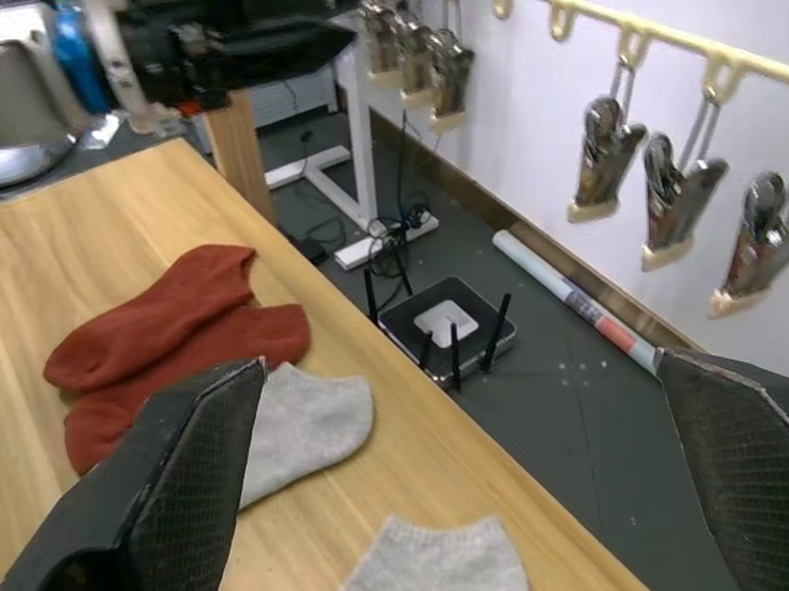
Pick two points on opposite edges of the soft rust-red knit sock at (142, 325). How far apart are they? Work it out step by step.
Physical size ~ 18.4 cm
Endpoints: (53, 384), (253, 252)
Size in the image = sqrt((253 - 53)**2 + (384 - 252)**2) = 240 px
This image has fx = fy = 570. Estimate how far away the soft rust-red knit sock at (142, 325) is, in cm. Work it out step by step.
Depth = focal length * physical size / size in the image = 570 * 18.4 / 240 = 43.7 cm
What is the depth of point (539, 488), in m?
0.343
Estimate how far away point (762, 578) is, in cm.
7.4
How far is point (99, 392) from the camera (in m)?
0.395
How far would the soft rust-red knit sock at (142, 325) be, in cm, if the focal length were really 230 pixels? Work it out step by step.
Depth = focal length * physical size / size in the image = 230 * 18.4 / 240 = 17.6 cm
